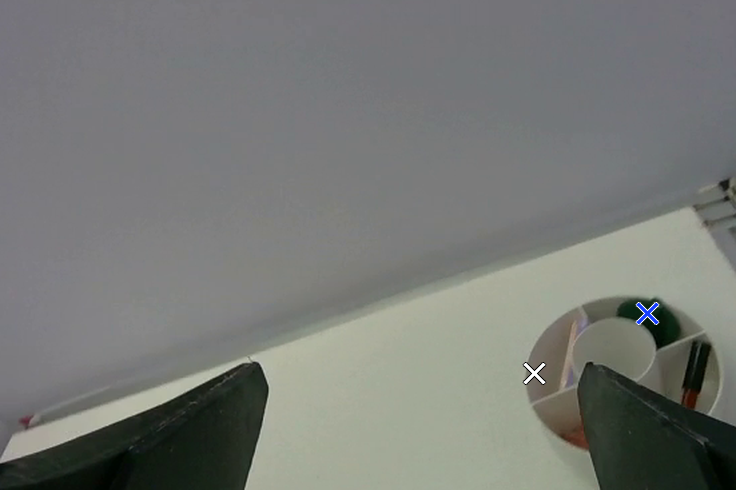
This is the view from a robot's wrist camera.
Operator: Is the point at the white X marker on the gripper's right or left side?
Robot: right
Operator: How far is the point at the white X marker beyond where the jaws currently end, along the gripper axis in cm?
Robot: 16.5
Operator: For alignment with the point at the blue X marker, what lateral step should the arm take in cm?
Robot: right: 18.8
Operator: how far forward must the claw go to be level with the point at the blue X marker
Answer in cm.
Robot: 19.7
